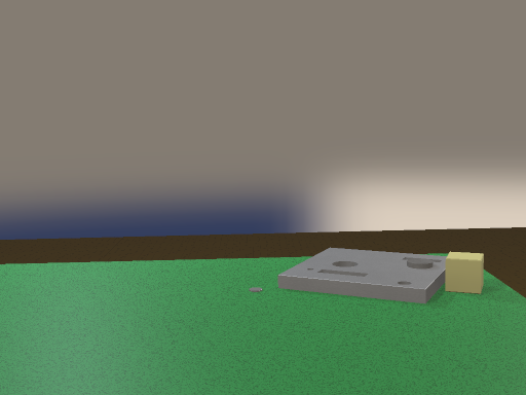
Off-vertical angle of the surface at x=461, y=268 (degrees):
0°
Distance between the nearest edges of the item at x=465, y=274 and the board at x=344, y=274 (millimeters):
7 millimeters
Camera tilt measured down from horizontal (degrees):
7°
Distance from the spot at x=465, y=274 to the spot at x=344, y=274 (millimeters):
165 millimeters
